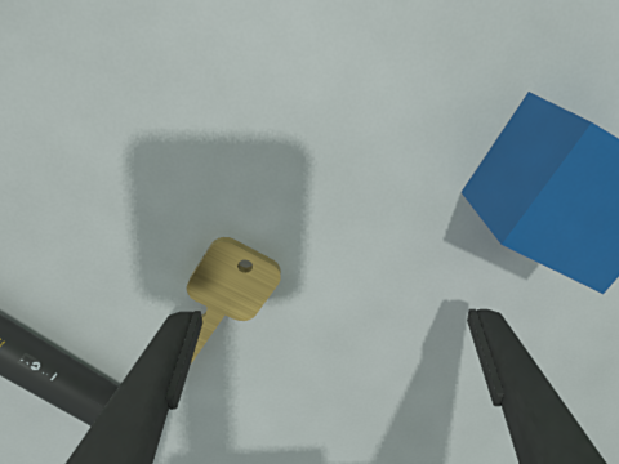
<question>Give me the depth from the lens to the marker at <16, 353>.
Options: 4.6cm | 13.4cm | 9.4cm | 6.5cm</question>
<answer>13.4cm</answer>
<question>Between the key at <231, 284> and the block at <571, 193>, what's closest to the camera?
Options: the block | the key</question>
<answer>the block</answer>
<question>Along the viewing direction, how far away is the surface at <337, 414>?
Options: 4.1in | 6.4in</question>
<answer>6.4in</answer>
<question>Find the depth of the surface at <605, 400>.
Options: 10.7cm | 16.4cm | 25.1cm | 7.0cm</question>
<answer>16.4cm</answer>
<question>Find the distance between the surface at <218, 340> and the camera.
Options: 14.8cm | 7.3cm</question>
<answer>14.8cm</answer>
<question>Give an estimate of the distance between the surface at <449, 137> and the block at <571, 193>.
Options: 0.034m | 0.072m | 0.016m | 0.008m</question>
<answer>0.034m</answer>
